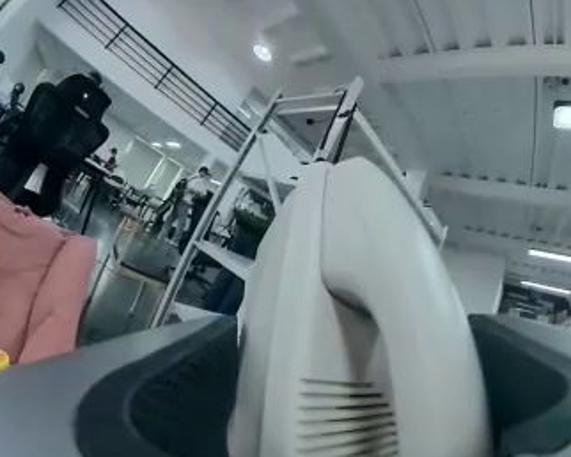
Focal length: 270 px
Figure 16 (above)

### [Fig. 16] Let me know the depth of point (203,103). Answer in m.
It's roughly 6.57 meters from the lens.

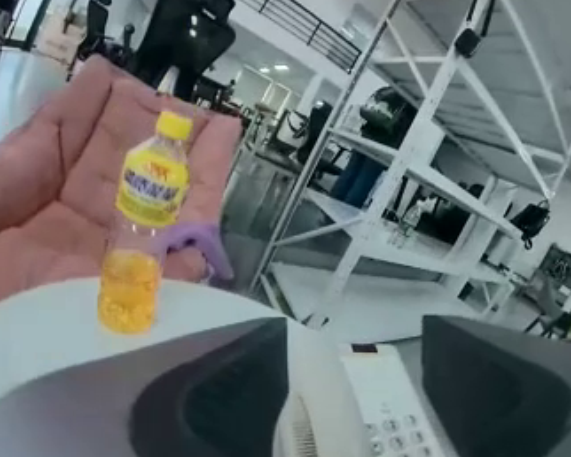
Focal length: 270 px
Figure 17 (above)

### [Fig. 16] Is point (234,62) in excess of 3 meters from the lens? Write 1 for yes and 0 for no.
1

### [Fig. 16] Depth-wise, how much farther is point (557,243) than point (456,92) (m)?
It's 1.27 meters farther away.

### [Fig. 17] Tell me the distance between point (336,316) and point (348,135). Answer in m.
Looks like 0.93 meters.

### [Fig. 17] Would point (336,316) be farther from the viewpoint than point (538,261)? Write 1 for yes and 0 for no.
0

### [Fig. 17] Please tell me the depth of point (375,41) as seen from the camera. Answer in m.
About 1.13 meters.

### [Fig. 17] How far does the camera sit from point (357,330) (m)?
Depth: 1.35 meters.

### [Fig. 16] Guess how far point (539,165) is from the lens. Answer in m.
1.90 meters or so.

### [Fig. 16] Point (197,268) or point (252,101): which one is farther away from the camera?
Point (252,101) is further away.

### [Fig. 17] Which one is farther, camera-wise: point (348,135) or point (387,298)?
Point (387,298) is further.

